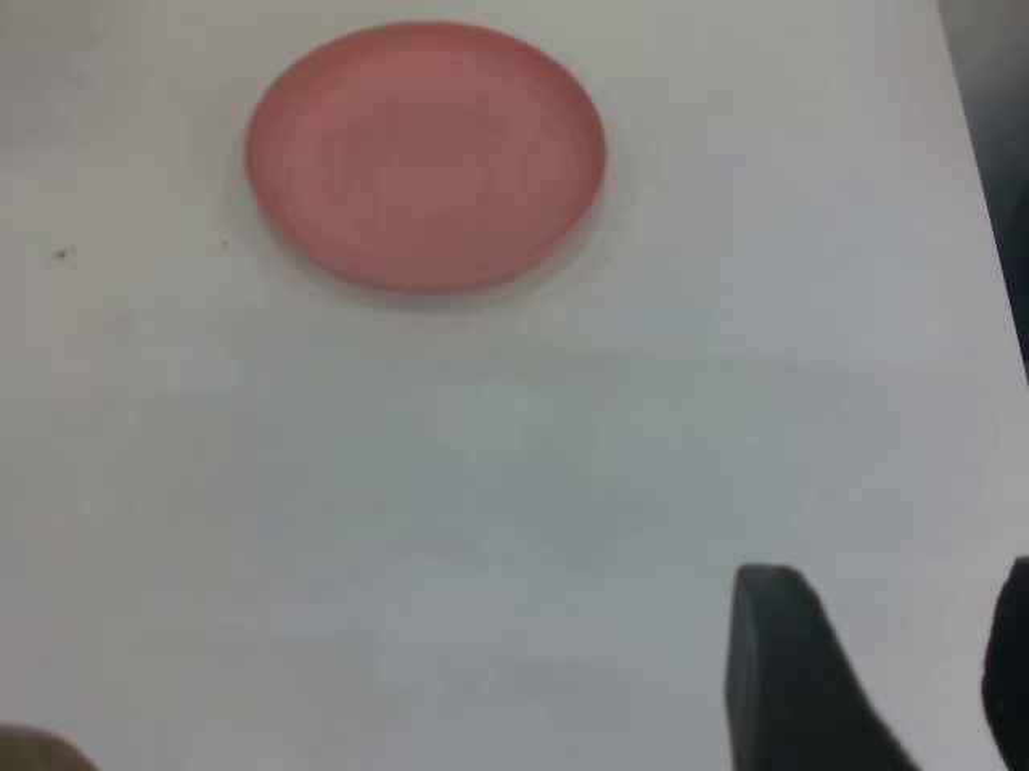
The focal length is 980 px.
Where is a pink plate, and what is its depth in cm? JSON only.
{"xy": [426, 156], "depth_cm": 57.9}
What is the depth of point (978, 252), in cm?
55.8
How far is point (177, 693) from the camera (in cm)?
42.0
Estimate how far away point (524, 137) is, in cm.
58.8
